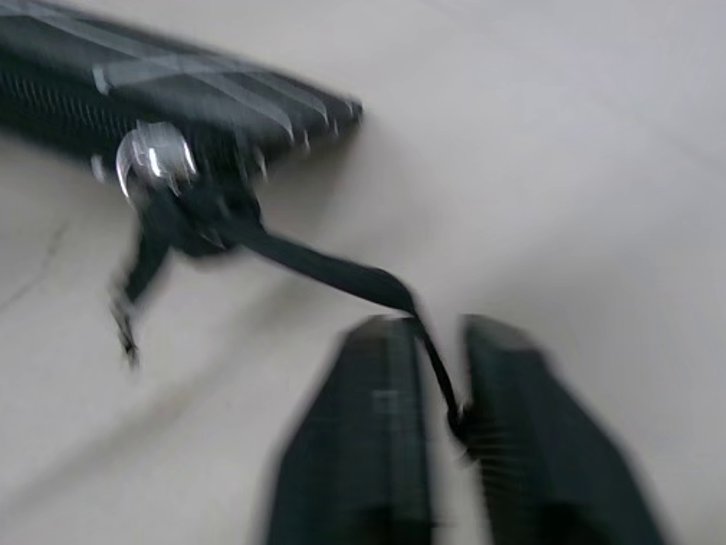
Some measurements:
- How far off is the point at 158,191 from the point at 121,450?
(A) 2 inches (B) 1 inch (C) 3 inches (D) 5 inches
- C
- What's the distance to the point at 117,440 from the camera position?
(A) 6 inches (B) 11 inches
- A
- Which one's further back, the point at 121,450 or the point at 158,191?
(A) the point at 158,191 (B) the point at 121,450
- B
